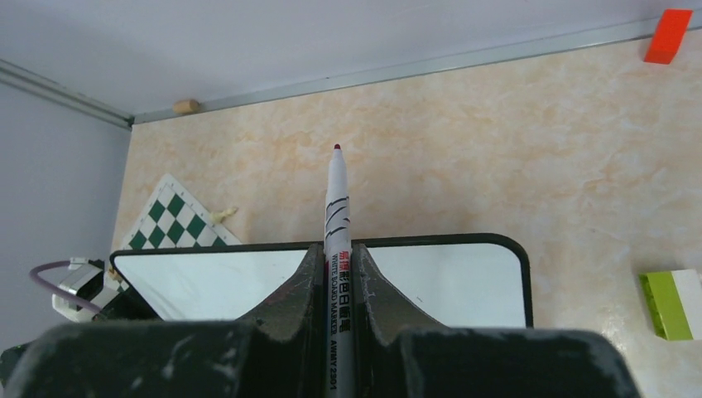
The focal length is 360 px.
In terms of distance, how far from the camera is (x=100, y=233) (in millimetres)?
791

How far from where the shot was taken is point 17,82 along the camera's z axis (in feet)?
2.153

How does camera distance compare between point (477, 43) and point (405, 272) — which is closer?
point (405, 272)

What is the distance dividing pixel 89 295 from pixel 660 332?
24.86 inches

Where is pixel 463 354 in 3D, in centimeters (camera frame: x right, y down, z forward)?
(1.0, 1.4, 3.3)

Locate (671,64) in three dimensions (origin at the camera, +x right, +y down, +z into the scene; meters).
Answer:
(0.367, -0.157, 0.405)

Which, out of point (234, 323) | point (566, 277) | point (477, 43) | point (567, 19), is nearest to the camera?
point (234, 323)

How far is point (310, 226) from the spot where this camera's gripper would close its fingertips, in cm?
41.5

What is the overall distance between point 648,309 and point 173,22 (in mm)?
685

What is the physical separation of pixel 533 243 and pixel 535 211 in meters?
0.038

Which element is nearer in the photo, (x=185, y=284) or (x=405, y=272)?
(x=405, y=272)

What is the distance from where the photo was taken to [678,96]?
1.300ft

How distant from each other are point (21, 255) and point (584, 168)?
0.939m

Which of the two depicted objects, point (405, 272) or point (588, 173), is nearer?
point (405, 272)

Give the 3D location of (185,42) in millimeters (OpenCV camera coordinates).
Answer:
(-255, -244, 546)

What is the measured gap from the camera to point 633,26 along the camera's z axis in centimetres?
42.9

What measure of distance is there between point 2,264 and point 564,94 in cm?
95.2

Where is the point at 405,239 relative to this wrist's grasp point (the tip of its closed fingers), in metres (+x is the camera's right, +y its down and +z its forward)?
(0.041, 0.006, 0.100)

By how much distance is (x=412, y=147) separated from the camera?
1.689ft

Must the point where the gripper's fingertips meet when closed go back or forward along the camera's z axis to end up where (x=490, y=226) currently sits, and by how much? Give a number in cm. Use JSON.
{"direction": "forward", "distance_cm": 30.3}

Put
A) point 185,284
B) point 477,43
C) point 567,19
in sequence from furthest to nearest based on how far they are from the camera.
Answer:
point 477,43, point 567,19, point 185,284

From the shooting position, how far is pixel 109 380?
0.102 ft

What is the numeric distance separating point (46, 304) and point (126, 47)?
1.722 ft

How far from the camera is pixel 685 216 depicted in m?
0.374

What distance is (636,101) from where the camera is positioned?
0.412 metres

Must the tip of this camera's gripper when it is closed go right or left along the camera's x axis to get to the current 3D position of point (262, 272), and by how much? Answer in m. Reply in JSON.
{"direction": "left", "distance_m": 0.073}

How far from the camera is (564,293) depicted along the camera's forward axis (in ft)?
1.330
